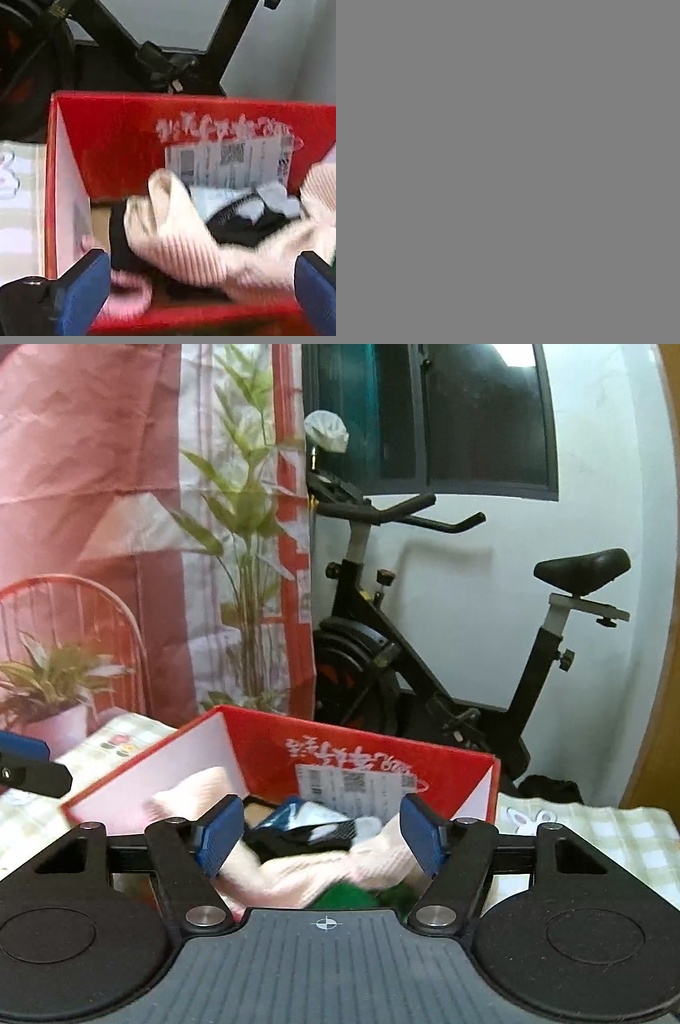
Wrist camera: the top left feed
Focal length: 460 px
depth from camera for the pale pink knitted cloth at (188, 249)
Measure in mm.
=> 271 millimeters
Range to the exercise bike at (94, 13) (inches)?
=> 41.0 inches
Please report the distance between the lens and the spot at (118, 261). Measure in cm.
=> 30.3 centimeters
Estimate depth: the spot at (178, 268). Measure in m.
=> 0.272 meters
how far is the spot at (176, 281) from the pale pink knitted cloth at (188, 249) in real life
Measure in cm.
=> 2.5 centimeters
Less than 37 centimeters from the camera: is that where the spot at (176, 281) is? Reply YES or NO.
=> YES
